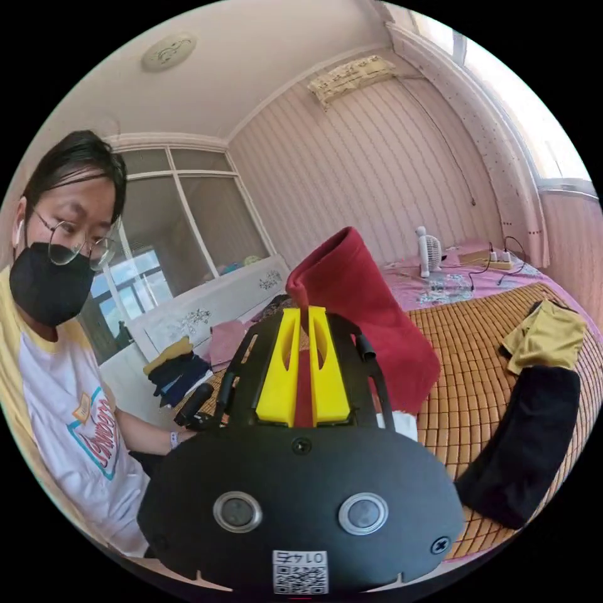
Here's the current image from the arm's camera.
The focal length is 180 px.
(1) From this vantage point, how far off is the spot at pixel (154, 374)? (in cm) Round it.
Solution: 62
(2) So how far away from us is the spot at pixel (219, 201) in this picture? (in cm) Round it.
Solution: 164
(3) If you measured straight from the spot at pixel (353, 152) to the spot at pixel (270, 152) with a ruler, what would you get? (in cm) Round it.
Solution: 96
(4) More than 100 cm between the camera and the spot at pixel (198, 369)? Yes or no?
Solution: No
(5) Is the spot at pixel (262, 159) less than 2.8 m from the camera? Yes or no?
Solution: Yes
